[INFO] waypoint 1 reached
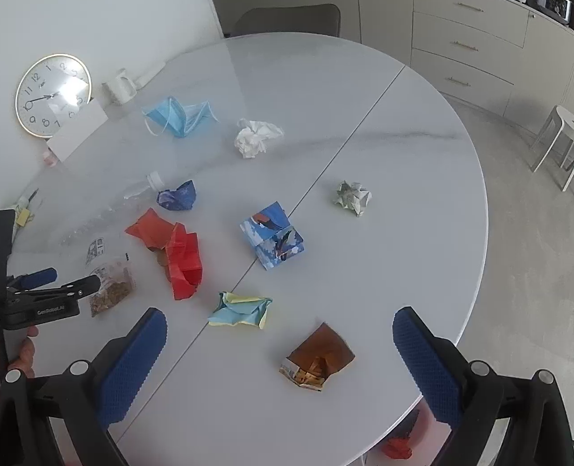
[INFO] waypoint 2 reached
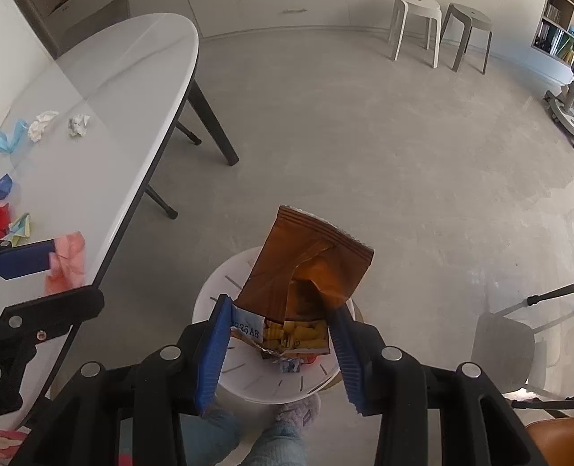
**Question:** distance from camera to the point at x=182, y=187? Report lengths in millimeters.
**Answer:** Approx. 1173 mm

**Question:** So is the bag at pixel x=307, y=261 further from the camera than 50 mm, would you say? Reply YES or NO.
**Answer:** YES

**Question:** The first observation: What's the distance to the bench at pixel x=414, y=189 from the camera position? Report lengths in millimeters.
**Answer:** Approx. 340 mm

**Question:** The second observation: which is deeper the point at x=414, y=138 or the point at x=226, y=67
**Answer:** The point at x=226, y=67

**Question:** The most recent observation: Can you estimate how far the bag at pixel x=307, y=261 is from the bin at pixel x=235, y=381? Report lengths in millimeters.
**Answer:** Approx. 383 mm

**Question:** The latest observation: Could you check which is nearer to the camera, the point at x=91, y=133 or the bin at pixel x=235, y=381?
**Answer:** The point at x=91, y=133

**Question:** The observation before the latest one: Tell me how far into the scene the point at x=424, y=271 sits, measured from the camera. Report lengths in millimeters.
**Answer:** Approx. 280 mm

